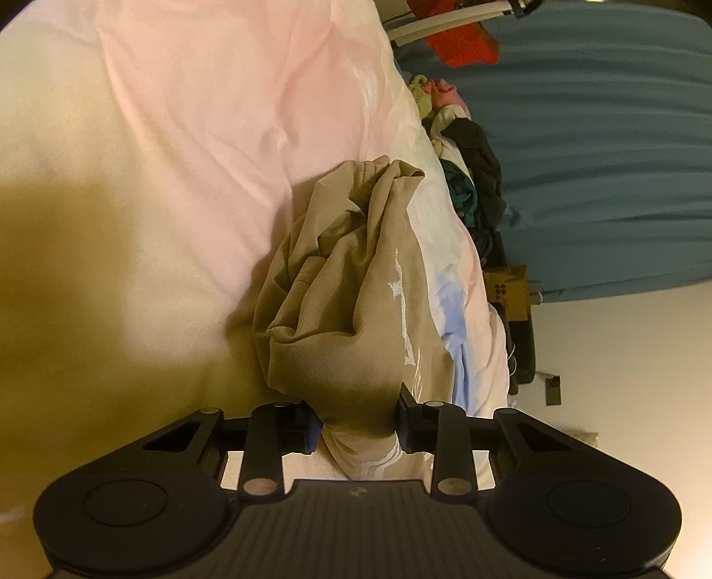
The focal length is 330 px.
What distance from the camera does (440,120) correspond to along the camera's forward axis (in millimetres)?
1000

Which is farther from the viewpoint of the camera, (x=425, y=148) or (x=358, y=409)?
(x=425, y=148)

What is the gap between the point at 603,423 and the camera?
129.7 centimetres

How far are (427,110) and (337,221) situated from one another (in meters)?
1.132

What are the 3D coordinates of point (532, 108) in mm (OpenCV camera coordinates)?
(757, -886, 1098)

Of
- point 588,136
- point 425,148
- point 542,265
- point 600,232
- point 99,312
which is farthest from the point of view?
point 542,265

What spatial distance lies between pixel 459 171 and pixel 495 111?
1.625 ft

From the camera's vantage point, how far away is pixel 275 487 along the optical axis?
0.199ft

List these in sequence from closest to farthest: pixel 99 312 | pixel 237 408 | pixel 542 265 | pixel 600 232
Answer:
1. pixel 99 312
2. pixel 237 408
3. pixel 600 232
4. pixel 542 265

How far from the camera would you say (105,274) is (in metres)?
0.080

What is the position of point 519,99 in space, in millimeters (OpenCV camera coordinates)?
(696, -913, 1090)

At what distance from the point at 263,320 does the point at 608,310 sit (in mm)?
2209

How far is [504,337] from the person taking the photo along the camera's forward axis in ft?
2.563

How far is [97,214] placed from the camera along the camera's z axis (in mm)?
77

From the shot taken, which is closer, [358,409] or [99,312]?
[99,312]

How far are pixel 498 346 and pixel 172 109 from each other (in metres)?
0.751

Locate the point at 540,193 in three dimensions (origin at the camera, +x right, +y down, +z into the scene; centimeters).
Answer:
(88.8, -57.5, 137.3)

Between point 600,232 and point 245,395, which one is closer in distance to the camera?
point 245,395

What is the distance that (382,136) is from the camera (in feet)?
0.980

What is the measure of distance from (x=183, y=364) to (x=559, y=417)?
1834 millimetres

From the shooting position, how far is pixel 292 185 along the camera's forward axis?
162mm

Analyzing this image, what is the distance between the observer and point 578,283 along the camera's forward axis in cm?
174.3

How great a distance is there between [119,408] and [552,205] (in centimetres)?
176.3
